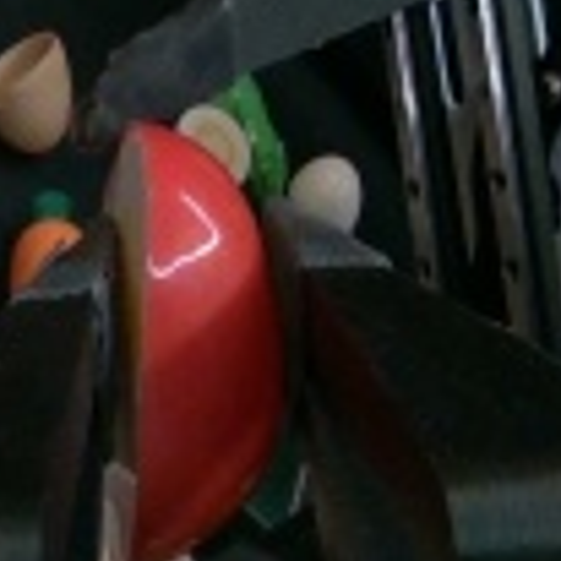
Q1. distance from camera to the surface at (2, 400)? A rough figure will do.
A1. About 9 cm.

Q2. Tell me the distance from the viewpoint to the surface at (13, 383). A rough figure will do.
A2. About 9 cm.

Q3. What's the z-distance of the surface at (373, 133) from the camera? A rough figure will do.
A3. About 52 cm.

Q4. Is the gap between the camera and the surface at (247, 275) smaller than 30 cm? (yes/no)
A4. Yes.

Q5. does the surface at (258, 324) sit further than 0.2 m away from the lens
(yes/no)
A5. No.

